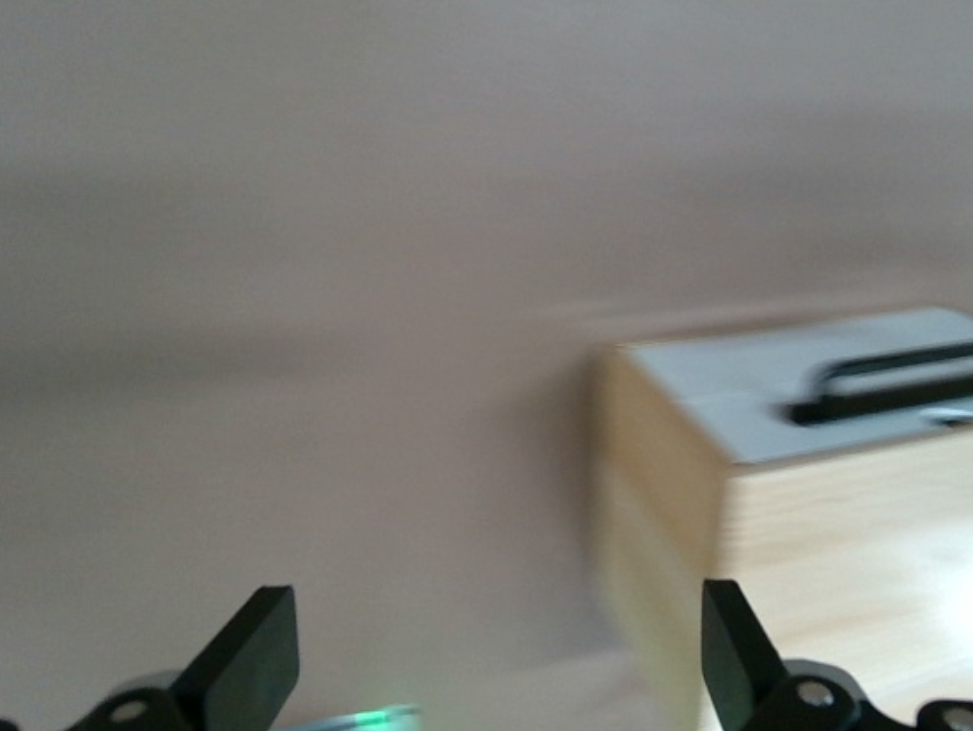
**Question:** How far off is the handle at (826, 407) from the hand's fingertips? [cm] Just the number.
**Answer:** 32.7

